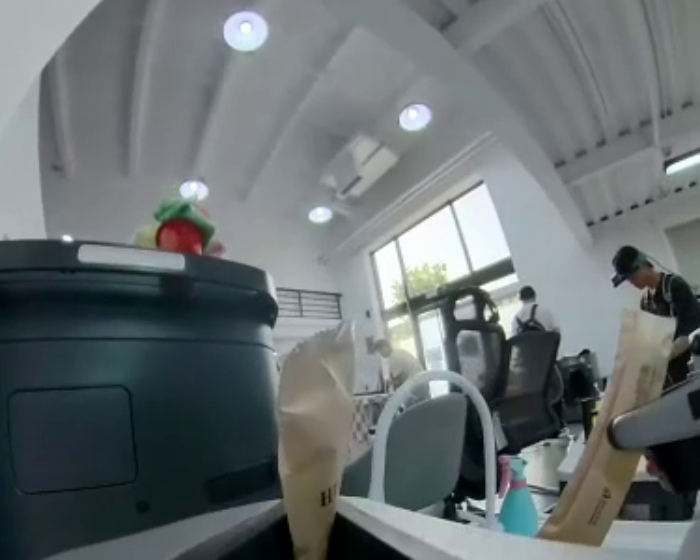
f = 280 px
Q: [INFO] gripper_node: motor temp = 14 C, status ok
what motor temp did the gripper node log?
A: 14 C
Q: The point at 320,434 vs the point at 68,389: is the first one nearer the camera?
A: yes
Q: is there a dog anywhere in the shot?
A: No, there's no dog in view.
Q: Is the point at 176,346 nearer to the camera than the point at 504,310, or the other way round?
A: the point at 176,346
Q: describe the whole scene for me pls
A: The camera looks up across a white room with round ceiling lights and a tall window. A big dark container with red and green items on top fills the left side, with brown paper packages and a teal spray bottle near the front. Office chairs stand behind them, and a person in a dark cap is on the right.
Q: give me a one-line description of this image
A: A wide-angle view of a bright, high-ceilinged workspace with a large dark container on the left, brown paper packages in front, and office chairs and people in the background.
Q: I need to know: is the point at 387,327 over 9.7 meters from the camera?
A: no
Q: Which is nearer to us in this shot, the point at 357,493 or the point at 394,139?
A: the point at 357,493
